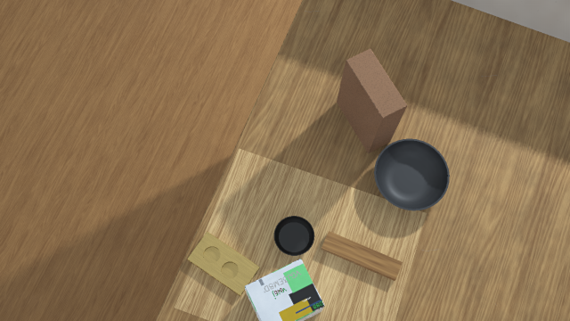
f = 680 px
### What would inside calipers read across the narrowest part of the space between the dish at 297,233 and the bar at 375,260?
15 mm.

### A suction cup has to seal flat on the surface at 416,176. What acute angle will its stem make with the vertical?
0 deg.

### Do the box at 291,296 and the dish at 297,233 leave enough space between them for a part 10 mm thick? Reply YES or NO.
YES.

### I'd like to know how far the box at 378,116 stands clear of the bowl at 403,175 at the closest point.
10 mm.

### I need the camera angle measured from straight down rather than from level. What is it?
19 deg.

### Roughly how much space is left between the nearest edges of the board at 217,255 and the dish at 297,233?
42 mm.

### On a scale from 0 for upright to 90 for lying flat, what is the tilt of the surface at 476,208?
90 deg.

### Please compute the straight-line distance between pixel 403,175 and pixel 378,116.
168 mm.

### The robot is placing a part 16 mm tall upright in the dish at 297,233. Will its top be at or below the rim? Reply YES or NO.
NO.

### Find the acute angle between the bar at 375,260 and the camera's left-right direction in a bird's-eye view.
23 deg.

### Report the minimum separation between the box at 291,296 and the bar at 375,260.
47 mm.

